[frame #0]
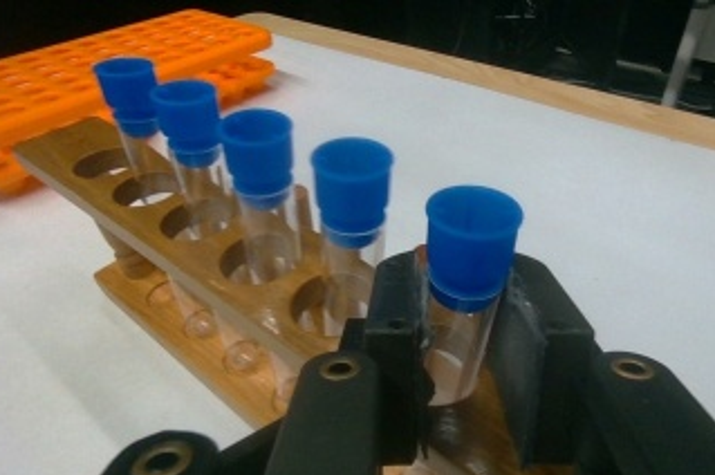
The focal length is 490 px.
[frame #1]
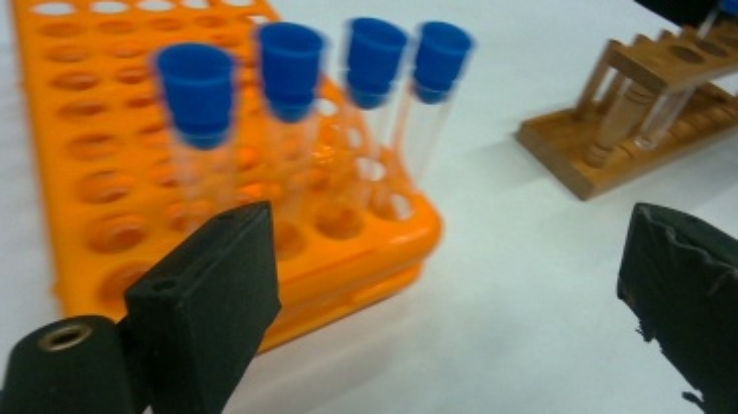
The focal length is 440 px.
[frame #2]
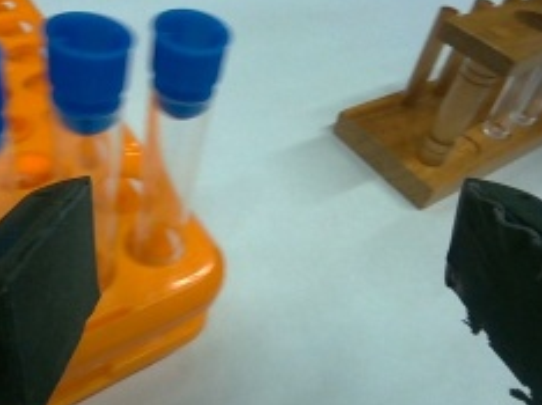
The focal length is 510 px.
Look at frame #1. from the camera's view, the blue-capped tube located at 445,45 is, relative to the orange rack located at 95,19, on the right.
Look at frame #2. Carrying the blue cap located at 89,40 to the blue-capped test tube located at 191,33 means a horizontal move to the right in the frame.
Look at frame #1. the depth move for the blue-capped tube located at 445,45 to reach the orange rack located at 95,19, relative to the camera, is farther
